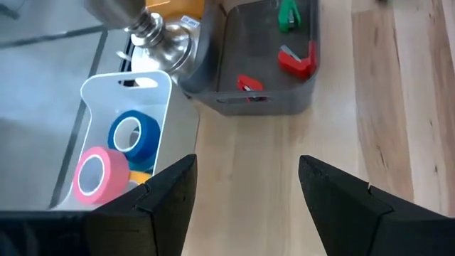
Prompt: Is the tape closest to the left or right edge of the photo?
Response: Left.

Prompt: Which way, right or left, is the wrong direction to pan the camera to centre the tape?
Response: Right.

